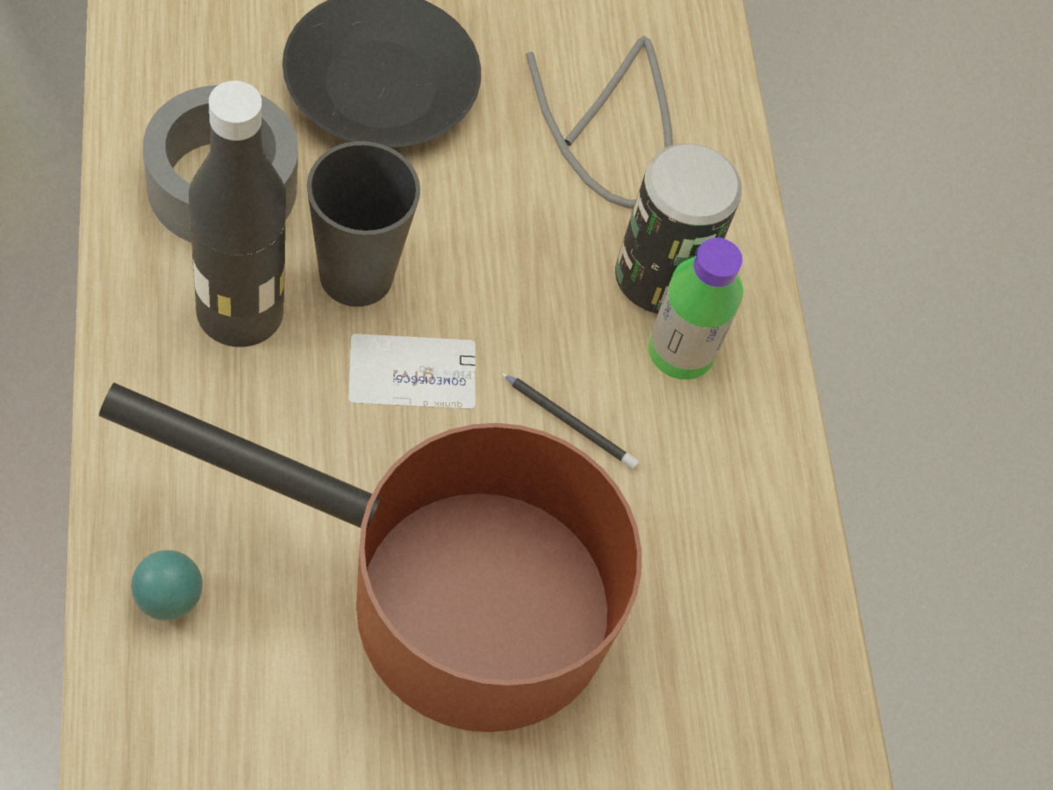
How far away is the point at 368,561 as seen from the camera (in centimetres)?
111.7

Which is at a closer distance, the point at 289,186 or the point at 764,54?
the point at 289,186

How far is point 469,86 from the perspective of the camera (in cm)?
130.5

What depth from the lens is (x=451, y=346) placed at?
1219mm

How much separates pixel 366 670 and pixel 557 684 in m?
0.137

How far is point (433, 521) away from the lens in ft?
3.773

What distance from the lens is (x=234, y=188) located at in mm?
1055

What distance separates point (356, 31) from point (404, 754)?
561 mm

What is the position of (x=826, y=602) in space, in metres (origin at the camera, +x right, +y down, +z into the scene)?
(0.199, 0.138, 1.163)

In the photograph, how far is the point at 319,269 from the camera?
1.210m

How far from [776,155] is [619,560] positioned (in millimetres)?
1142

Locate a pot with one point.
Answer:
(460, 559)

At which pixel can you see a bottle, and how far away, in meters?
(238, 225), 1.073 meters

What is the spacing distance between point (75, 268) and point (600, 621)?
39.98 inches

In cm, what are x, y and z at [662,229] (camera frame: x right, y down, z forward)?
(9.0, -11.0, 116.7)

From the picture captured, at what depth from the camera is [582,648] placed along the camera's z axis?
112.1 cm

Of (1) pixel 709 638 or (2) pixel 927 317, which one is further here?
(2) pixel 927 317

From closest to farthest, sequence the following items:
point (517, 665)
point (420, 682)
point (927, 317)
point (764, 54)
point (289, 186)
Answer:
point (420, 682) → point (517, 665) → point (289, 186) → point (927, 317) → point (764, 54)

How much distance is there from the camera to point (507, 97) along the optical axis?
1331 millimetres
